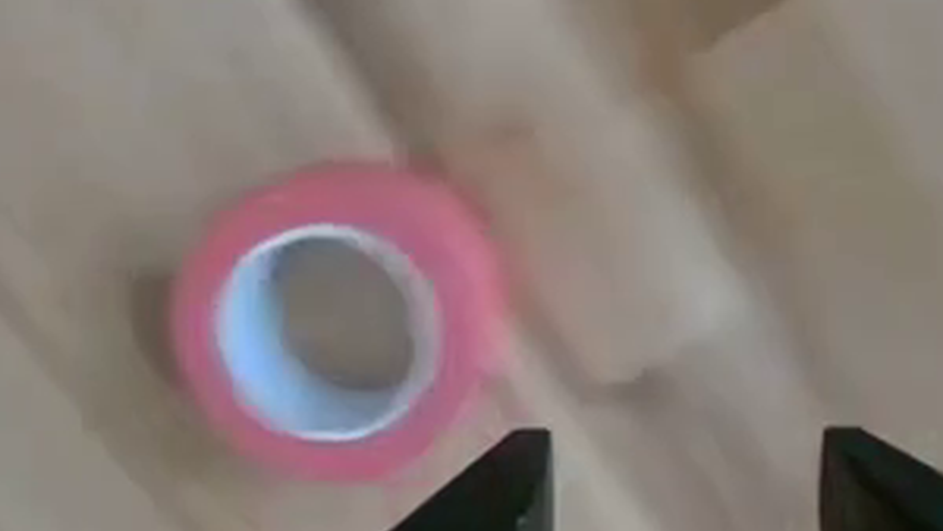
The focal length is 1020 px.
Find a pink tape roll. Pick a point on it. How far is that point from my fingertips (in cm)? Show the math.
Where the fingertips would meet: pixel (699, 464), depth ~ 10.9 cm
Pink tape roll: pixel (328, 432), depth ~ 20.3 cm
Ahead = object depth - fingertip depth = 20.3 - 10.9 = 9.4 cm
Right of the fingertips ~ -6.5 cm
Down from the fingertips ~ 0.9 cm
Distance = sqrt(ahead**2 + right**2 + down**2) = sqrt(9.4**2 + (-6.5)**2 + 0.9**2) = 11.5 cm
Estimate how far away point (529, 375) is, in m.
0.223
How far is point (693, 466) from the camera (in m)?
0.226
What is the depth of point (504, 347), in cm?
22.1
